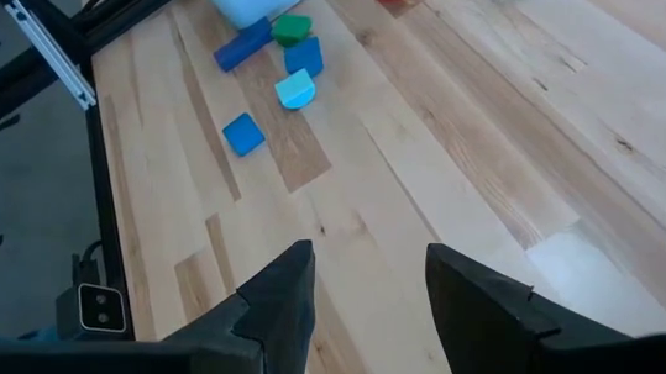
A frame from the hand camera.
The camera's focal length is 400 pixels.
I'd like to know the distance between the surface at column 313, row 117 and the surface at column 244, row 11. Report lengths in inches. 6.3
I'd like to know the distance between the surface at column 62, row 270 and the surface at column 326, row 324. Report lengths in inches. 66.5
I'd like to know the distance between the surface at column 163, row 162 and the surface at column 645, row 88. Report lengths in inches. 17.5
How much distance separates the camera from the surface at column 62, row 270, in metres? 1.582
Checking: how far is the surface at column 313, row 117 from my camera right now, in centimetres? 39.3
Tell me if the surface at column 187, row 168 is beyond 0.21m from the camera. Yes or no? yes
